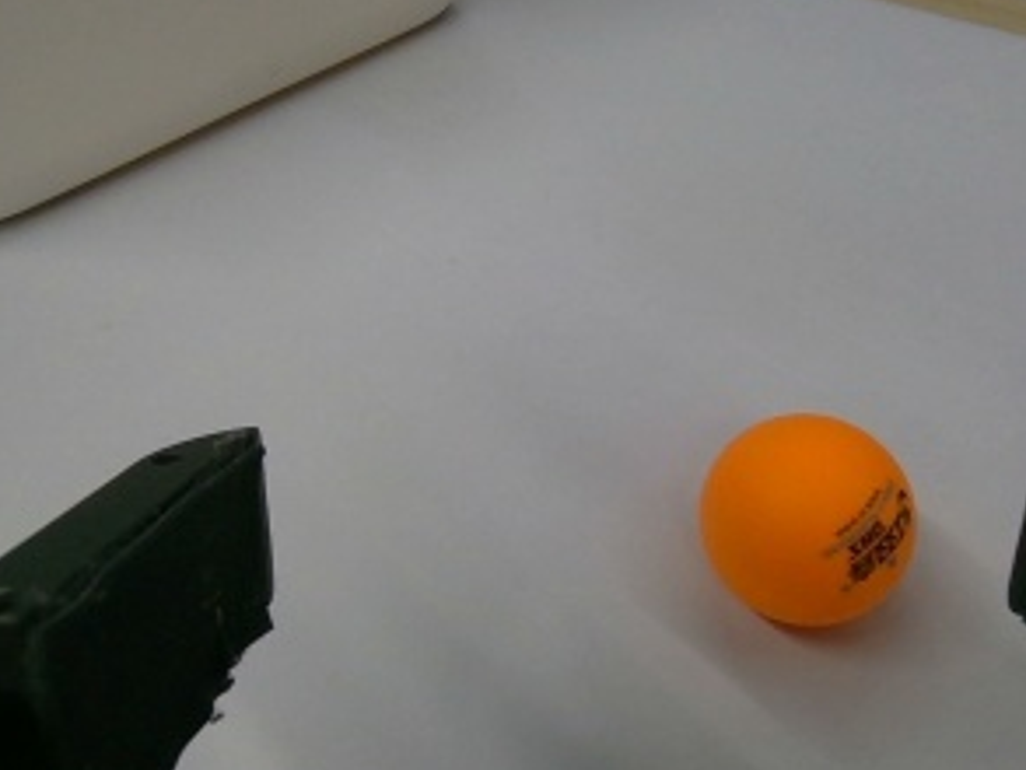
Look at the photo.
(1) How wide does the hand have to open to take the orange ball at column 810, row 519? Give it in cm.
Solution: Around 3.8 centimeters across.
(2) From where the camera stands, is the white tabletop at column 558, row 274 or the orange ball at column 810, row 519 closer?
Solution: The orange ball, by the look of it.
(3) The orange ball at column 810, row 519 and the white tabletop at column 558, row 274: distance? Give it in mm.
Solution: Just about 119 millimeters.
